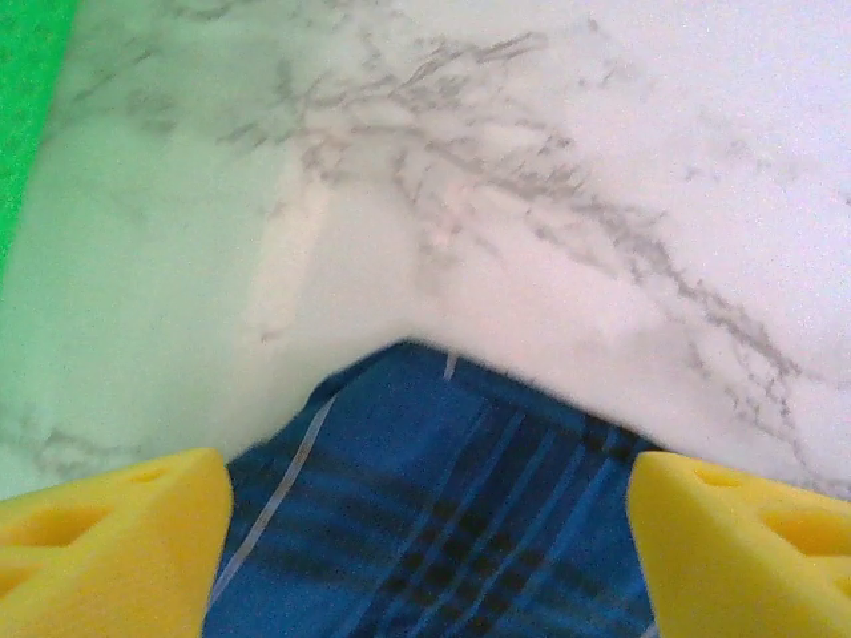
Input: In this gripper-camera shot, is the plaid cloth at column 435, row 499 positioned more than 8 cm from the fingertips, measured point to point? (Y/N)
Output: N
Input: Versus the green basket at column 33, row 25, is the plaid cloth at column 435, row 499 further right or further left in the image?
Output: Right
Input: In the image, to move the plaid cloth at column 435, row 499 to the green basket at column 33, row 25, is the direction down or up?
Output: Up
